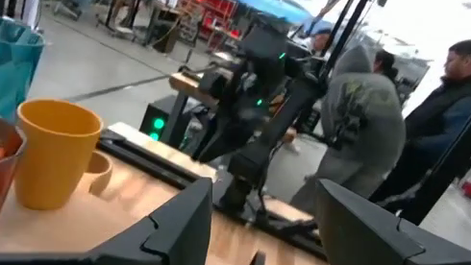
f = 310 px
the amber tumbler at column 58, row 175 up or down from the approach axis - Down.
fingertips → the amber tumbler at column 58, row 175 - 28.0cm.
